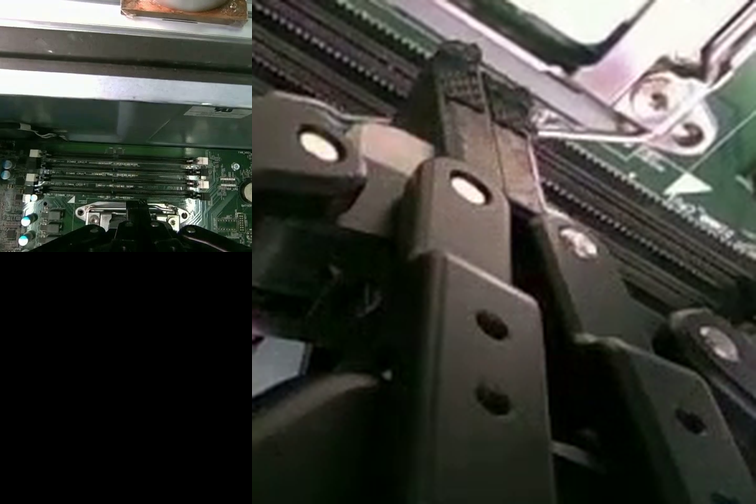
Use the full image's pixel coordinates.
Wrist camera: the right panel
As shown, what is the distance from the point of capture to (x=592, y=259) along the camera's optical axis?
0.409 feet

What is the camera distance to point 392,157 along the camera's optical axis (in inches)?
4.98

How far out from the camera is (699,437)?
3.70 inches

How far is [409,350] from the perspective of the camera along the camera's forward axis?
8.6 centimetres

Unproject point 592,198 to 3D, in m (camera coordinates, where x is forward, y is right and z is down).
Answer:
(0.200, 0.017, -0.011)

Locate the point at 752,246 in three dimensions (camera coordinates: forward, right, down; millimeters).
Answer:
(209, 49, -1)

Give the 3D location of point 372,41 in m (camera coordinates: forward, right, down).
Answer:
(0.178, -0.024, -0.038)

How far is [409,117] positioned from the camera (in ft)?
0.490

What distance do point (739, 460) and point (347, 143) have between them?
0.053 meters

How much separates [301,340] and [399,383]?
30 mm

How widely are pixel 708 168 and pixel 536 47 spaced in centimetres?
4.4

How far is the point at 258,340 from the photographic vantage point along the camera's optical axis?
109 mm

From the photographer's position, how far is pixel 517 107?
0.156 m

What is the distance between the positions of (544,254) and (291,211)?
3.2 cm

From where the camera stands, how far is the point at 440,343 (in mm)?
86

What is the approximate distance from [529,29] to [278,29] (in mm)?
45

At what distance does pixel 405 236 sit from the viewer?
0.355 ft
